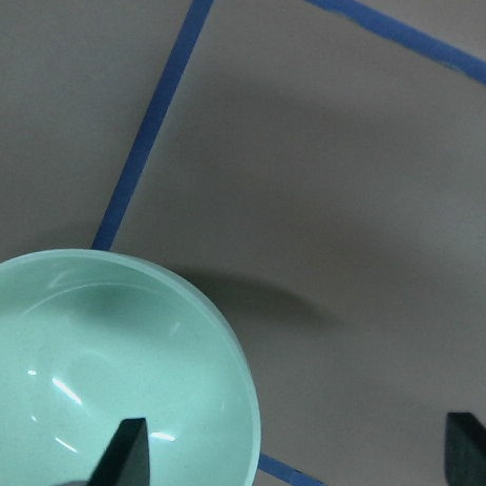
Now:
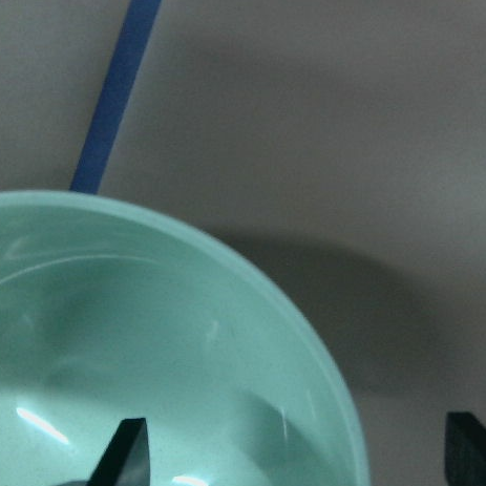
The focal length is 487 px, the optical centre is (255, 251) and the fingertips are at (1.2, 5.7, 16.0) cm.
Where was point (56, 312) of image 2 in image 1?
[80, 318]
